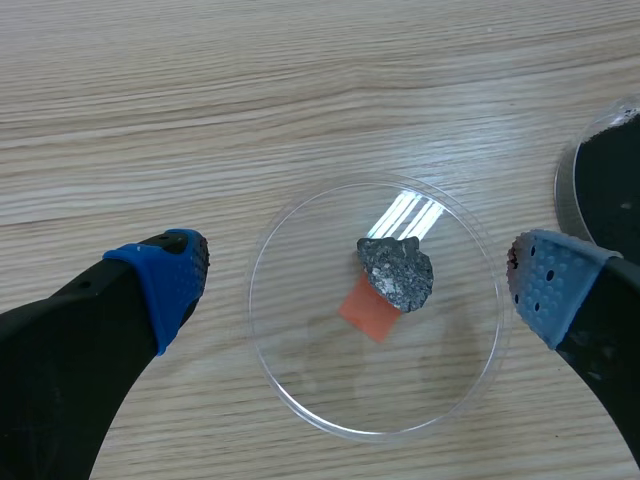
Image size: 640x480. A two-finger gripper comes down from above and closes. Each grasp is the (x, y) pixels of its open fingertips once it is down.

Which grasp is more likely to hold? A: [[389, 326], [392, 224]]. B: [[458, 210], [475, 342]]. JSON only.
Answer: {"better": "A", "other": "misses"}

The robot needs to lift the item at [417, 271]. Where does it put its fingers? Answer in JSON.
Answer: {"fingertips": [[383, 347], [405, 204]]}

